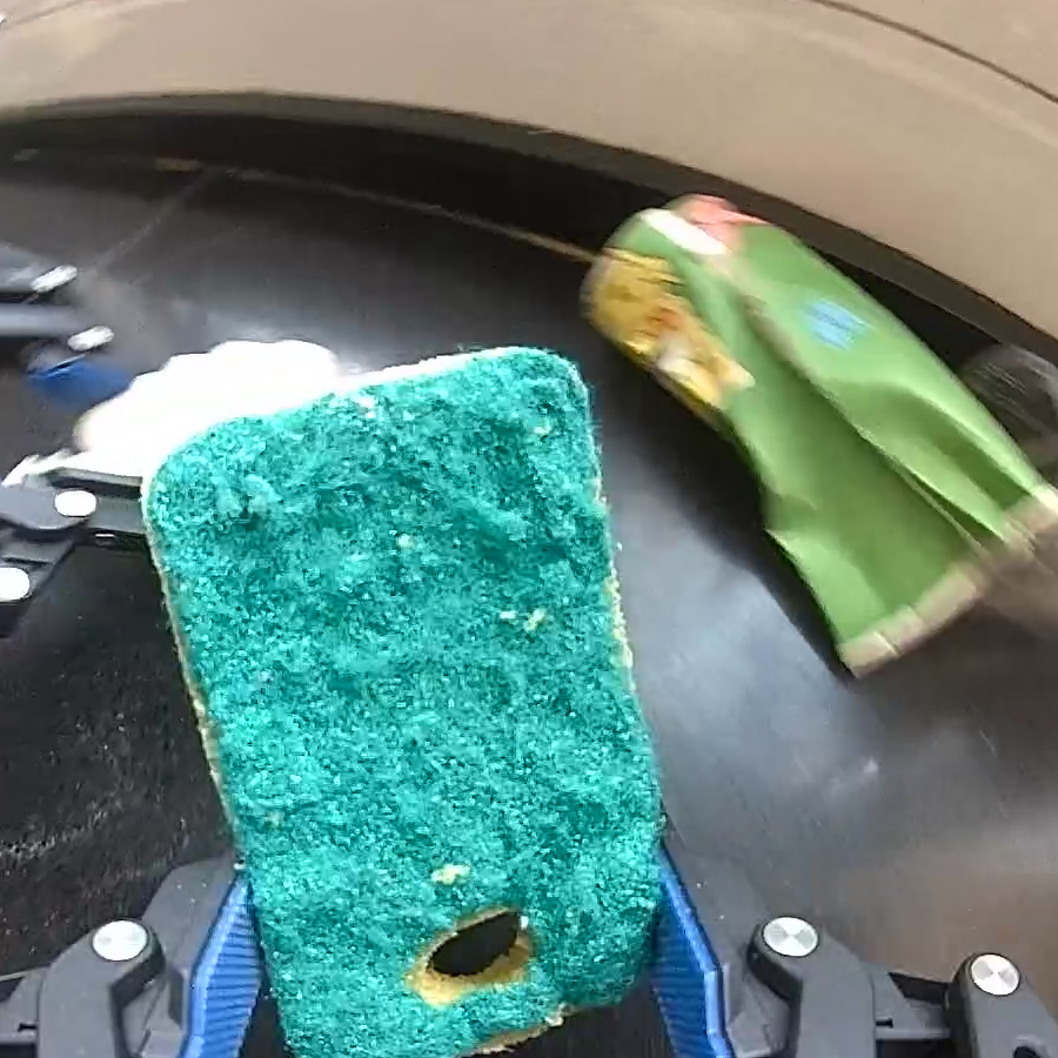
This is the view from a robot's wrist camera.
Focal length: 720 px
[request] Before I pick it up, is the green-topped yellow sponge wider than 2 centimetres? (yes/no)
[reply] yes
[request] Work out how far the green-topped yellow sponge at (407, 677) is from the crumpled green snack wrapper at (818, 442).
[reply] about 12.0 centimetres
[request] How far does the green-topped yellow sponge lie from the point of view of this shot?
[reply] about 9.3 centimetres
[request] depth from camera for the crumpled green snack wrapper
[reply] about 15.2 centimetres
